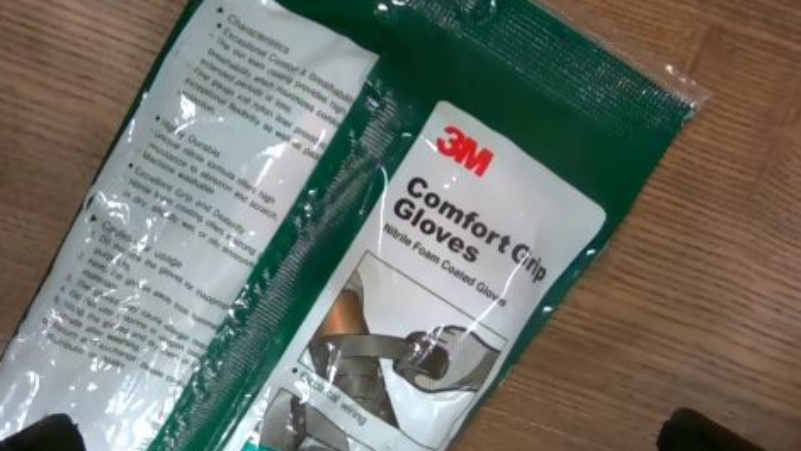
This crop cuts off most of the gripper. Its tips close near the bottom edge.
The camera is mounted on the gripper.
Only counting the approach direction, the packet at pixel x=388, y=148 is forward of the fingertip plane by 80 mm.
